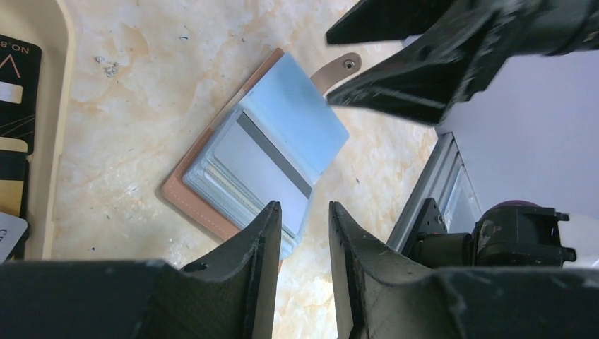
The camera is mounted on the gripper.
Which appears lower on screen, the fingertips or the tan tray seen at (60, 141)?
the fingertips
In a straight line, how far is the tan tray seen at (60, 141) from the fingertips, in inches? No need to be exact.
5
